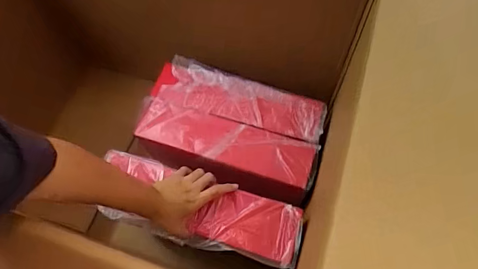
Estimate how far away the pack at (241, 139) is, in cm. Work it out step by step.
Edge pixels: (148, 102), (317, 157)
Real size: about 36.2 cm
Size in the image = sqrt((317 - 148)^2 + (157 - 102)^2) = 178 px
Focal length: about 350 px
Depth = focal length * real size / size in the image = 350 * 36.2 / 178 = 71.2 cm
